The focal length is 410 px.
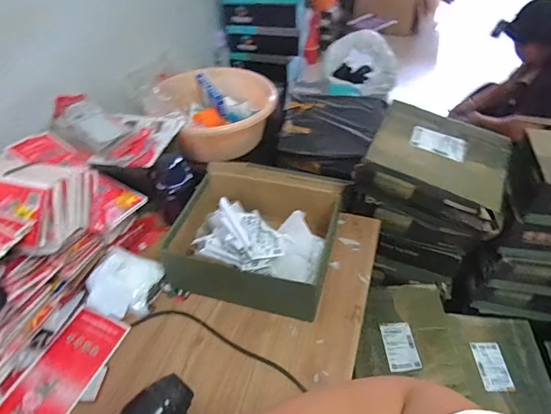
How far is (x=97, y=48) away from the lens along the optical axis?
4.170 ft

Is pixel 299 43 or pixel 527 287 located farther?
pixel 299 43

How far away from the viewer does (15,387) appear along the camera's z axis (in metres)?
0.733

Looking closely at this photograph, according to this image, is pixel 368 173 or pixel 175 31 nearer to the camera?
pixel 368 173

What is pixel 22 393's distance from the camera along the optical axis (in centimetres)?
72.3

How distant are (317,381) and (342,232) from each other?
0.387 meters

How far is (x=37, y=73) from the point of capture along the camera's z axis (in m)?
1.068

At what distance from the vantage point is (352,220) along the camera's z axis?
1.031m

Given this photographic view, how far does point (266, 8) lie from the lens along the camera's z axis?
183.4 cm

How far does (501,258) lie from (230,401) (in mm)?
789

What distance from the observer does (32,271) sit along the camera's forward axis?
2.498ft

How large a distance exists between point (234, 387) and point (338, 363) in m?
0.194

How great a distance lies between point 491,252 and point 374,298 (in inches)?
12.78

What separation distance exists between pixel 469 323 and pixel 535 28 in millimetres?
1233

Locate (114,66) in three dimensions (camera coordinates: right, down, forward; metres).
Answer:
(-0.520, -0.452, 1.315)

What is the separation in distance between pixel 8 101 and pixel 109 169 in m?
0.282

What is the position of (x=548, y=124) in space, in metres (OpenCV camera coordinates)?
(1.046, -0.315, 1.562)

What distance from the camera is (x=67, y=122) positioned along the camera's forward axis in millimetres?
1088

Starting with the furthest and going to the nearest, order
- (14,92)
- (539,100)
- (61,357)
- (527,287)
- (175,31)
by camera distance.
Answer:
(539,100) > (175,31) > (527,287) > (14,92) > (61,357)

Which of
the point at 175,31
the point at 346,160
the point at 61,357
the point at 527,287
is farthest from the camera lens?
the point at 175,31

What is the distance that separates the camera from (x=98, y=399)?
72.0cm

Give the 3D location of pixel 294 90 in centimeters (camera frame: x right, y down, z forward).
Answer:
(9.5, -58.0, 203.9)

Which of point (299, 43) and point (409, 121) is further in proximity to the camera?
point (299, 43)
